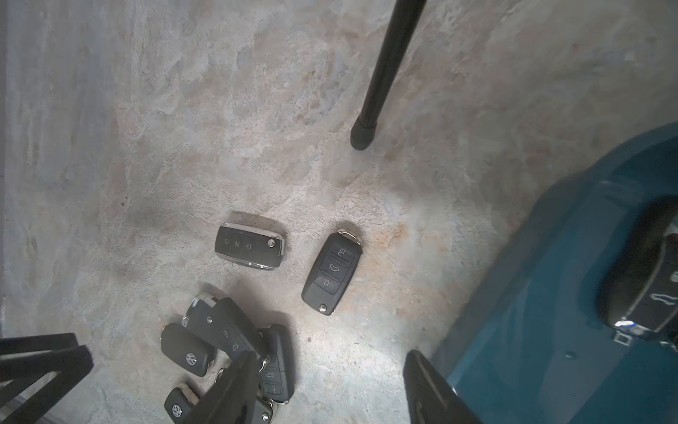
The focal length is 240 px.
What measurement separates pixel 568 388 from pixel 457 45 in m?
0.24

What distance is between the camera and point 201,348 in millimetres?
251

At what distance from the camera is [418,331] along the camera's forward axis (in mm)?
198

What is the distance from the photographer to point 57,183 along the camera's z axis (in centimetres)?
33.1

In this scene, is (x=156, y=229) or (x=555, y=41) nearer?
(x=555, y=41)

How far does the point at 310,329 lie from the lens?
0.23m

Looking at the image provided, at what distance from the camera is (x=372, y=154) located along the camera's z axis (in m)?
0.21

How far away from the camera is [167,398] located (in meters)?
0.27

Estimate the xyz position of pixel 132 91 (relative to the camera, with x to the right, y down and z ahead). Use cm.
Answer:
(-23.6, -14.5, 28.4)

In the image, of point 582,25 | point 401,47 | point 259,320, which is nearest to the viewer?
point 401,47

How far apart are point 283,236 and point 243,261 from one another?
4.3 cm

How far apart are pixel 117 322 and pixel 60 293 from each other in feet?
0.39

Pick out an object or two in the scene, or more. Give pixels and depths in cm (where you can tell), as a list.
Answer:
- lone black flip key (332, 273): 20.1 cm
- car key (645, 272)

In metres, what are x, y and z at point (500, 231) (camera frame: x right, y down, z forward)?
(0.128, 0.007, 0.178)

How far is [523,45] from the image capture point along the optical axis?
0.562 ft

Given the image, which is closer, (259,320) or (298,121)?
(298,121)

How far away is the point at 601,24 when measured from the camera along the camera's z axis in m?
0.16

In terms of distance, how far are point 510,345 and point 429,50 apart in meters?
0.22
